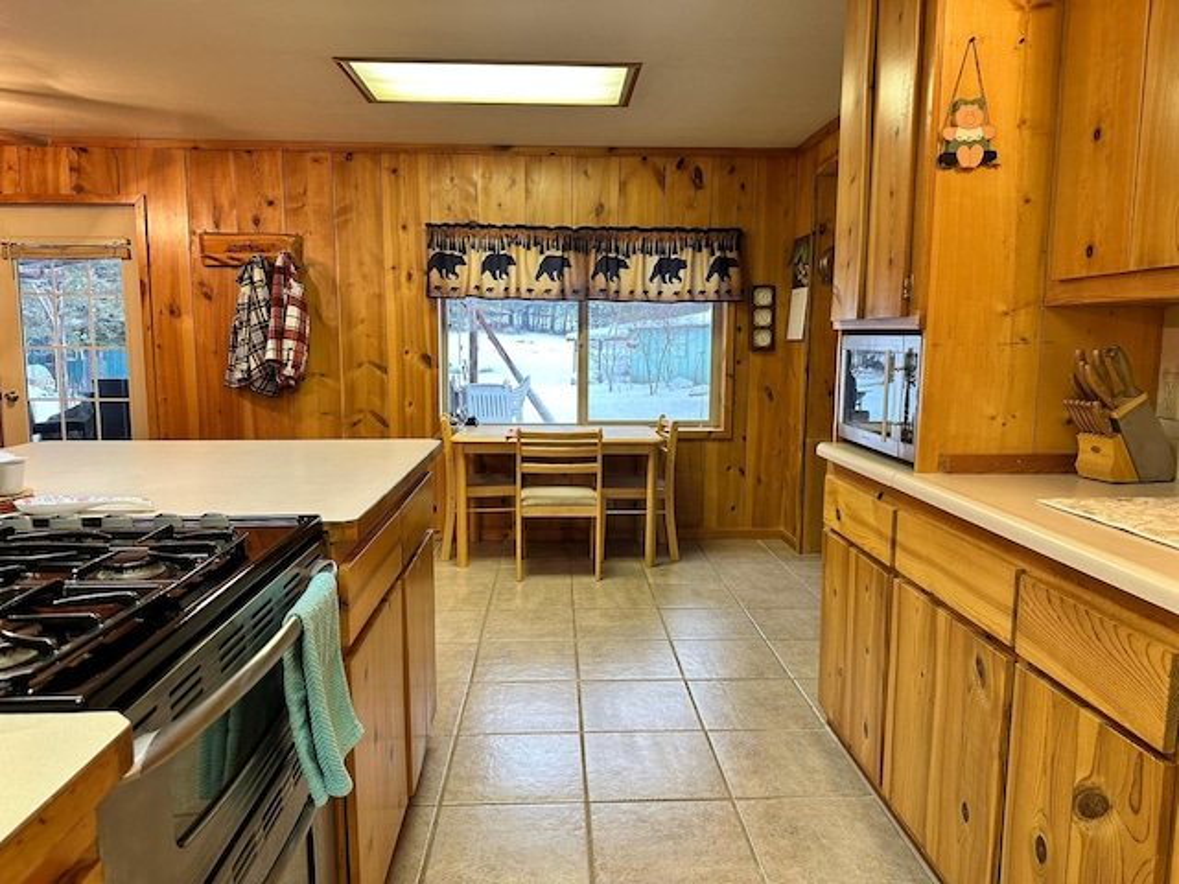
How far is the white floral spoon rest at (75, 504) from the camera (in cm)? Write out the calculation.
Edges: (14, 505), (154, 505)
Actual size ≈ 26.8 cm
Size in pixels = 154 − 14 = 140 px
Focal length ≈ 780 px
Distance from the camera = focal length × actual size / size in pixels = 780 × 26.8 / 140 = 149.3 cm
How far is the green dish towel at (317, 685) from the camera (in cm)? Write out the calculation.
Edges: (308, 582), (343, 797)
Actual size ≈ 31.3 cm
Size in pixels = √((343 − 308)² + (797 − 582)²) = 218 px
Distance from the camera = focal length × actual size / size in pixels = 780 × 31.3 / 218 = 112.0 cm
